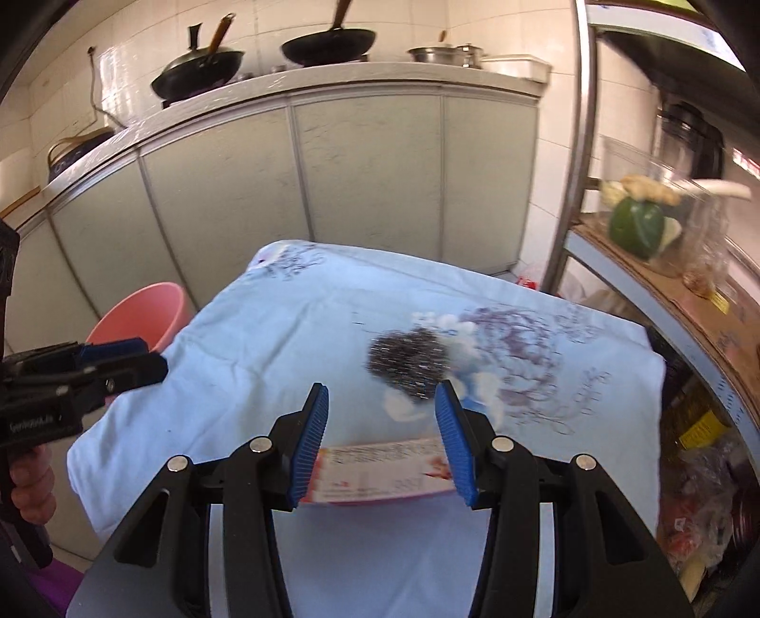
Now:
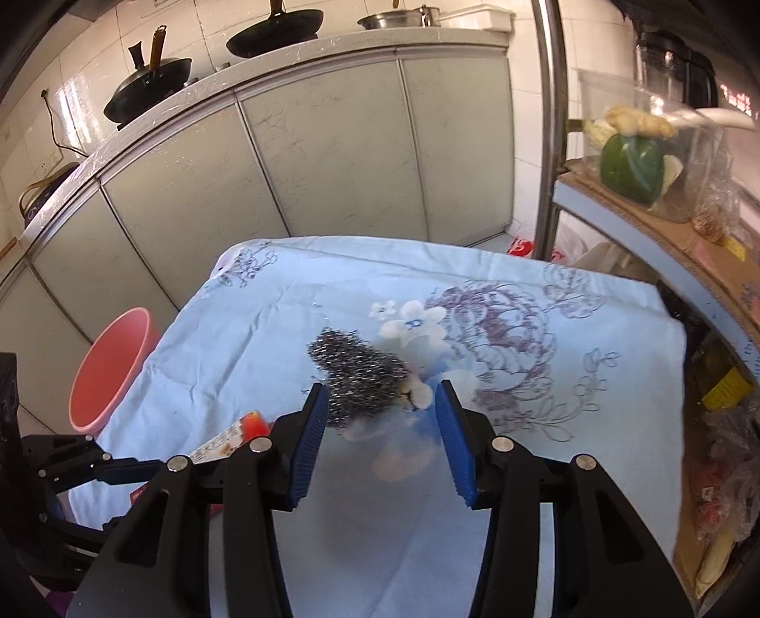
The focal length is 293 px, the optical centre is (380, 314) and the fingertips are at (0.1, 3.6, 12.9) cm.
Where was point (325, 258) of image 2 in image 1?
[372, 267]
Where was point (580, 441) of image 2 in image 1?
[579, 436]
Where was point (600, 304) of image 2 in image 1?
[598, 334]
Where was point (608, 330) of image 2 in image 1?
[603, 354]
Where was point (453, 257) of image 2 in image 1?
[484, 284]
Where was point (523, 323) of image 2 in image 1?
[537, 343]
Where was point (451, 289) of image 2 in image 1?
[482, 309]
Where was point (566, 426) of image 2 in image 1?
[569, 423]
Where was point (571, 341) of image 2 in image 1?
[573, 360]
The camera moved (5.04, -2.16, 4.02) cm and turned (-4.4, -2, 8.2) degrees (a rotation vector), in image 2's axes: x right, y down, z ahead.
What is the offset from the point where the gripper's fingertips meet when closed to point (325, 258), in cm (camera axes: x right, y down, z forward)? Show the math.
Same point in image 1: (372, 267)
Lens distortion: small
Without the rotation = (372, 267) rotated by (4.4, 2, -8.2) degrees = (374, 245)
Shift in x = 374 - 325 = 49 px
Pixels from centre = 374 - 380 = -6 px
Depth = (focal length * move right - pixels from centre * move ahead) / shift = (293 * 5.04 - (-6) * 4.02) / 49 = (1476.72 - (-24.12)) / 49 = 1500.84 / 49 = 30.6 cm
Right of the camera ~ -5.9 cm
Down from the camera ~ -6.0 cm
From the fingertips = (right, down, depth) - fingertips = (-5.9, -6.0, 30.6) - (0.1, 3.6, 12.9) = (-6.0, -9.6, 17.7) cm
If I closed now, would that point be between the fingertips? no
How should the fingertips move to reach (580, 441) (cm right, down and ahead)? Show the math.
Same point in image 1: (579, 436)
Lens distortion: too large to triangulate
Estimated depth ~ 14.2 cm
Right of the camera ~ 12.8 cm
Down from the camera ~ 8.1 cm
From the fingertips = (right, down, depth) - fingertips = (12.8, 8.1, 14.2) - (0.1, 3.6, 12.9) = (12.7, 4.5, 1.3) cm
If I closed now, would that point be between the fingertips? no
